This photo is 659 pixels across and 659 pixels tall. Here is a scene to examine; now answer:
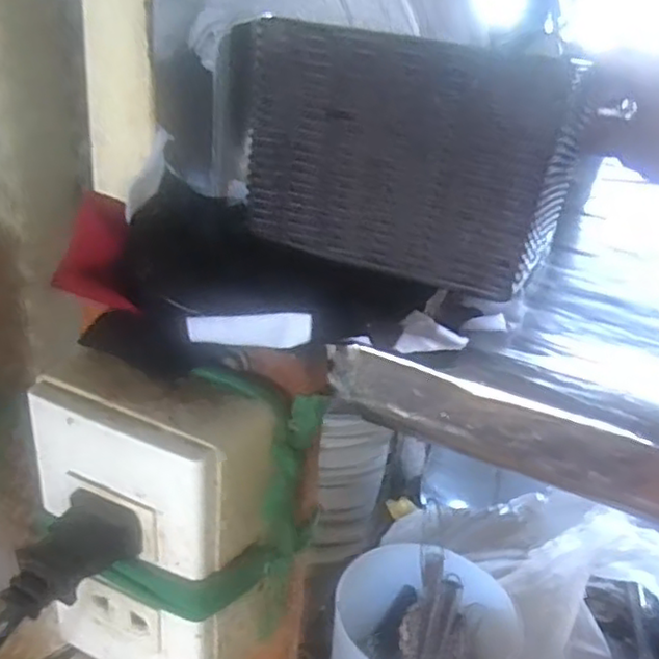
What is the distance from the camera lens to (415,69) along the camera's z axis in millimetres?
252

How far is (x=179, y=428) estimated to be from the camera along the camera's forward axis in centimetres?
22.0

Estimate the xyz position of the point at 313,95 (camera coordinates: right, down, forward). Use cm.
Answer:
(-0.6, -8.5, 26.9)

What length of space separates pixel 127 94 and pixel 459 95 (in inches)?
4.40

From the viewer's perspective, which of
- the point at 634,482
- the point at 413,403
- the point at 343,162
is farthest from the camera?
the point at 343,162

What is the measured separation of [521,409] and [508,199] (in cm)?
7.6

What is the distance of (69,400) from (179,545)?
5.8 centimetres

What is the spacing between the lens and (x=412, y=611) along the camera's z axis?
0.65 metres

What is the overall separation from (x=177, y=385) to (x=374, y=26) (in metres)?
0.14

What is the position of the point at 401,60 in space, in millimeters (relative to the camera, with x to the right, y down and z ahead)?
(25, -92, 254)

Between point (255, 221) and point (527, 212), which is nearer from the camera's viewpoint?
point (527, 212)

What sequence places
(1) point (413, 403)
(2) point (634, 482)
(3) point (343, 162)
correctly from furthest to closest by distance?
(3) point (343, 162)
(1) point (413, 403)
(2) point (634, 482)

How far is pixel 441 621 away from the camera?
63.6 cm

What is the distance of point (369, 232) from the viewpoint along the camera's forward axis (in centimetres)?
27.8

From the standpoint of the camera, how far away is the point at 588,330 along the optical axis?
282 mm

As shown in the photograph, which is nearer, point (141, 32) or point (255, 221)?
point (141, 32)

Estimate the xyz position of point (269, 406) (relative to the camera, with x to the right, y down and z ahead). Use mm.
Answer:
(-20, 26, 237)

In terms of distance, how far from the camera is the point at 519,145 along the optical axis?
0.25 meters

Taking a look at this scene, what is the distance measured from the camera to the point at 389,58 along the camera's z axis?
10.03 inches

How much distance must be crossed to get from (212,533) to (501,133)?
6.43 inches

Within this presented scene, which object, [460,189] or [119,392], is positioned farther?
[460,189]

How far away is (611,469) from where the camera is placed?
8.54 inches

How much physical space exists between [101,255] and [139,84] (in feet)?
0.20
